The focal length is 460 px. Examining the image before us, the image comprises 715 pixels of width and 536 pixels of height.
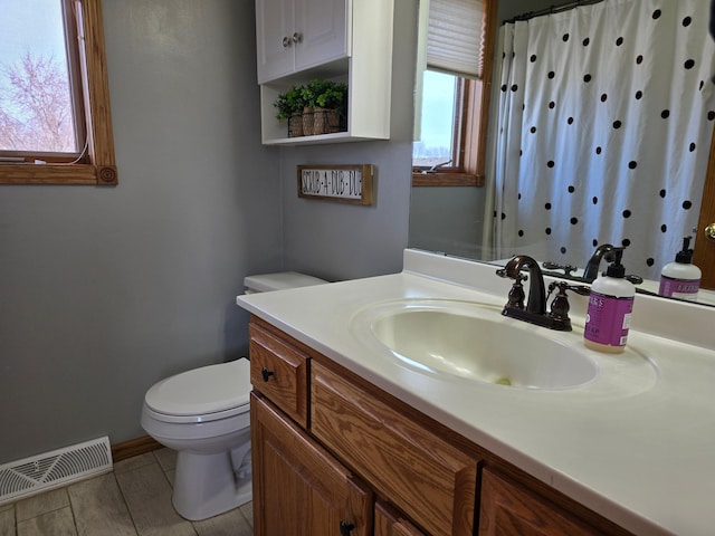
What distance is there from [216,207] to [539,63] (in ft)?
4.63

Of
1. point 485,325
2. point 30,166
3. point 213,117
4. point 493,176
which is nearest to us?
point 485,325

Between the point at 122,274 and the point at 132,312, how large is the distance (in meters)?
0.17

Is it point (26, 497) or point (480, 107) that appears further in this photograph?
point (26, 497)

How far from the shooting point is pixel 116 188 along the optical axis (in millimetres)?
1784

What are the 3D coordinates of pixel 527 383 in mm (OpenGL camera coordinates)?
(366, -248, -981)

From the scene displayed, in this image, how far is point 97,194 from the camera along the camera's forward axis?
175cm

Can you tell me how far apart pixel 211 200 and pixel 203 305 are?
0.48 metres

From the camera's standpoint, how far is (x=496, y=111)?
4.23ft

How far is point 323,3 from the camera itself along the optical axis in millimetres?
1452

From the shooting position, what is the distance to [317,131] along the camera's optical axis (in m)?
1.65

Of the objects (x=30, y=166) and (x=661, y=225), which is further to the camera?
(x=30, y=166)

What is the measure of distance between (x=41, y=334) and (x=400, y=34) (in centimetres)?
169

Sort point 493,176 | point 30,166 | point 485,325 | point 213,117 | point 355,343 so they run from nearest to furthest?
point 355,343, point 485,325, point 493,176, point 30,166, point 213,117

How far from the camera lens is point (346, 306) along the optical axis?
112 cm

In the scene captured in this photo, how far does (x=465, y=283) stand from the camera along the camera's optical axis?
1323 mm

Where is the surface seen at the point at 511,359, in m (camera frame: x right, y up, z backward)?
(0.34, -0.20, -1.02)

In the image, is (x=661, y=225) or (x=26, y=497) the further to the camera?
(x=26, y=497)

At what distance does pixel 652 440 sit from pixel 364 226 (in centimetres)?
127

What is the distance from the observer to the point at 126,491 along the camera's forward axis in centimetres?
177

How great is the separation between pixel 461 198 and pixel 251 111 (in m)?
1.13

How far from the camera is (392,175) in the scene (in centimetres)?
157

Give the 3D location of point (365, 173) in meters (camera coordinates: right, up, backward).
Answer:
(0.03, 0.34, -1.64)
